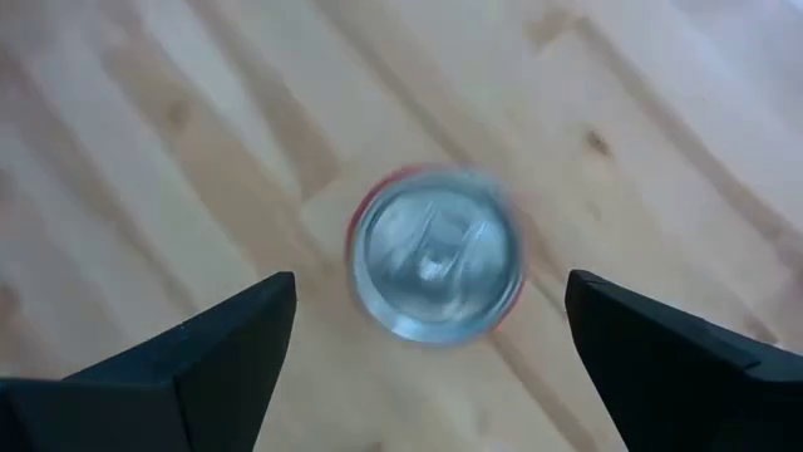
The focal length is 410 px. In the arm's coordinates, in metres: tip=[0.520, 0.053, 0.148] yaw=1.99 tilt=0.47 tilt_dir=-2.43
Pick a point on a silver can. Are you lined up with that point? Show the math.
Silver can: pixel (433, 242)
Spot straight below the gripper: (440, 292)
Gap right in the image ≈ -0.003 m
Gap up in the image ≈ 0.016 m
Image right, in the arm's axes = (cos(yaw), sin(yaw)) = (cos(1.99), sin(1.99)) = (-0.407, 0.913)
Image up, in the arm's axes = (-sin(yaw), cos(yaw)) = (-0.913, -0.407)
Move = gap right * image right + gap up * image up = -0.003 * (-0.407, 0.913) + 0.016 * (-0.913, -0.407) = (-0.013, -0.009) m
Goal = tip + move = (0.520, 0.053) + (-0.013, -0.009) = (0.507, 0.044) m
Length of the move = sqrt((-0.013)^2 + (-0.009)^2) = 0.016 m
Lined up (within 0.02 m)? 0.016 < 0.02, so yes
